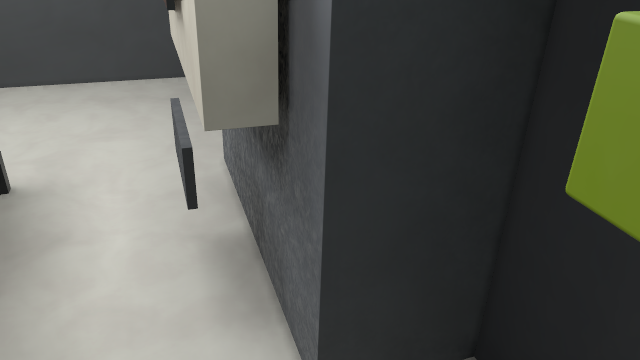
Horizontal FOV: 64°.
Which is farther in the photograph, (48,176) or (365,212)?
(48,176)

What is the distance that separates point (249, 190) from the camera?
104.44 inches

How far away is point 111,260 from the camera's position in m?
2.477

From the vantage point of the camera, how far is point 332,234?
150.7 cm

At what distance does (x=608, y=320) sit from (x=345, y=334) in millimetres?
781

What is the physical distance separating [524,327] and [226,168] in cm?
221.4

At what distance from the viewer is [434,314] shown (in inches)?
71.44

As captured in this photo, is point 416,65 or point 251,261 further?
point 251,261

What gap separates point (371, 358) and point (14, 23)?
443.9 cm

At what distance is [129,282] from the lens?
2336mm

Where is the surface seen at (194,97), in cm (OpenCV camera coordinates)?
(-44.4, -29.2, 181.6)

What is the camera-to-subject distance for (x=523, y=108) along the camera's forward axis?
1.522 meters

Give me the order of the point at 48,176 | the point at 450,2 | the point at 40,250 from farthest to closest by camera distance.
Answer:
the point at 48,176 > the point at 40,250 > the point at 450,2

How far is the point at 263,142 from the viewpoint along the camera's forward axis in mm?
2156

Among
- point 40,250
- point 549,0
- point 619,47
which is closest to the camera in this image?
point 619,47

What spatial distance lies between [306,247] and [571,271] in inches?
31.29

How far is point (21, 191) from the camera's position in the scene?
304.2 centimetres

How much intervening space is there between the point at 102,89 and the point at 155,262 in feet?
9.487

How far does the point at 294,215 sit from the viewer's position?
1792 mm

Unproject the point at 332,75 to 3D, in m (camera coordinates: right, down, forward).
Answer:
(0.031, -0.261, 1.280)

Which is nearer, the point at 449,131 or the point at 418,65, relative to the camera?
the point at 418,65

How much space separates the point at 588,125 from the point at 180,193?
3084 millimetres

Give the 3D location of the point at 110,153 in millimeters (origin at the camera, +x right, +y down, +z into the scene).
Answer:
(-1449, -183, 3547)
